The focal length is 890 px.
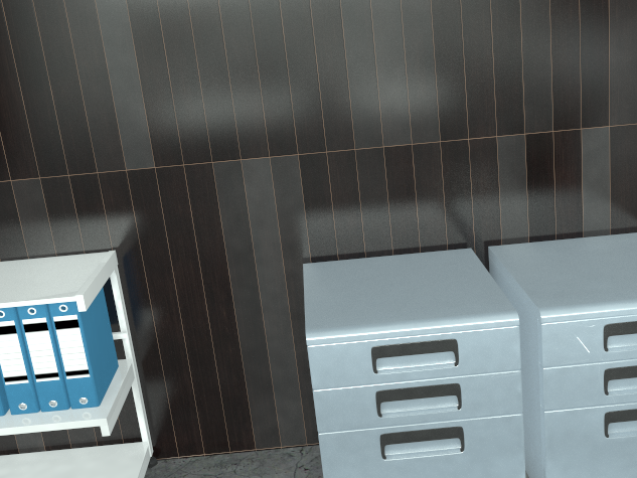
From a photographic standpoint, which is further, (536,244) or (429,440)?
(536,244)

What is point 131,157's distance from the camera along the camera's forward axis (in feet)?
7.84

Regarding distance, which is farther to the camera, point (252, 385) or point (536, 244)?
point (252, 385)

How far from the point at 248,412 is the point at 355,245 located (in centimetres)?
61

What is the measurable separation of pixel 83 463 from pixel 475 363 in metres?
1.22

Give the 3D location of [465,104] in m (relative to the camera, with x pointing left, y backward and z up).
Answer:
(-0.39, -2.37, 0.36)

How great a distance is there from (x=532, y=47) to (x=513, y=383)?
91cm

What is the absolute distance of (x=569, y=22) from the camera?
2.32m

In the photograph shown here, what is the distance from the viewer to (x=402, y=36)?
2.32 metres

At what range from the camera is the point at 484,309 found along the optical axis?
6.49 ft

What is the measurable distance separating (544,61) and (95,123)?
3.92 ft

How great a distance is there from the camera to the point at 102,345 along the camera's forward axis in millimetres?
2339

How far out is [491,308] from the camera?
1978 mm

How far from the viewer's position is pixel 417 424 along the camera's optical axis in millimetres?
2017

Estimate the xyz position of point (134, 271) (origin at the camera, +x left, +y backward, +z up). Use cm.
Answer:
(51, -249, -9)

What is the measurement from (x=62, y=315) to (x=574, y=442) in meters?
1.24

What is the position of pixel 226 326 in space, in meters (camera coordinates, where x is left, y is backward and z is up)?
(0.26, -2.54, -0.25)

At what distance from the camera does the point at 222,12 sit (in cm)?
229

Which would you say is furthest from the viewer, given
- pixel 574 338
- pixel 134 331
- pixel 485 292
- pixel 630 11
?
pixel 134 331

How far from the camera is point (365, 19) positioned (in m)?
2.31

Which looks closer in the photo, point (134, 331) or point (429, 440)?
point (429, 440)

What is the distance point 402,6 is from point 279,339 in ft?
3.22

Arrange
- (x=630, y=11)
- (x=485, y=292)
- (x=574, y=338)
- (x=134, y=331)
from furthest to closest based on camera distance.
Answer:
(x=134, y=331)
(x=630, y=11)
(x=485, y=292)
(x=574, y=338)
